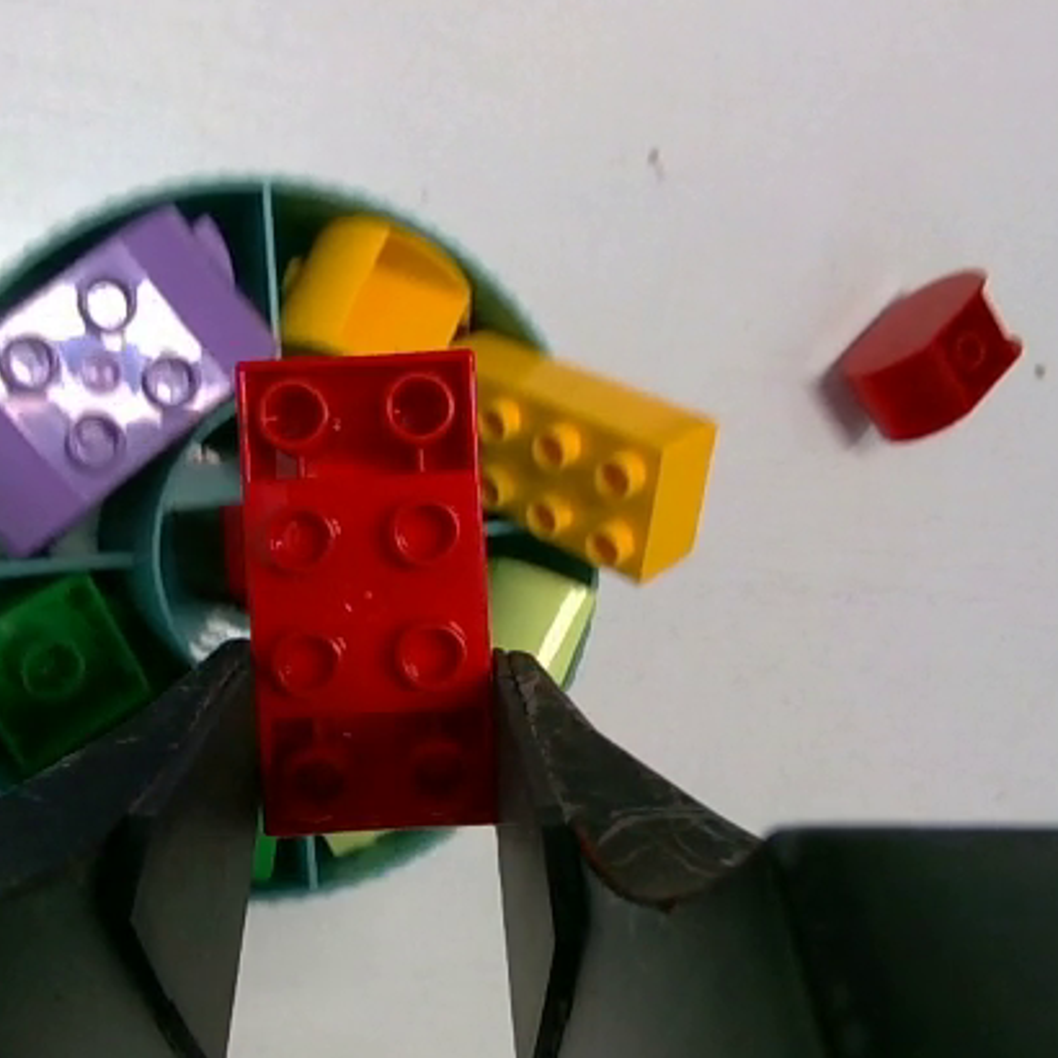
Reading the objects left to right like words in a sentence, does the purple brick at <89, 378> come after or before the long red brick at <367, 584>?
Answer:
Before.
Once the image is turned upside down by a half-turn rotation, is the long red brick at <367, 584> on the right or left of the yellow brick at <592, 463>?
Answer:
Right.
If you nudge a selection box from the round-topped orange brick at <372, 282> to the yellow brick at <592, 463> on this image using arrow keys, do you press right or left?
Answer:
Right.
If each half of the frame held a separate inventory, which half's inventory, left or right, would be missing the green brick at <45, 669>?
Answer:
Right.
If an editor dragged the two together until they overlapped, respecting occlusion by depth, which of the yellow brick at <592, 463> or the long red brick at <367, 584> would stay fully visible?
Answer:
The long red brick.
If the long red brick at <367, 584> and the round-topped orange brick at <372, 282> swapped places, would the long red brick at <367, 584> end up closer to the camera than it is now?
Answer:
No.
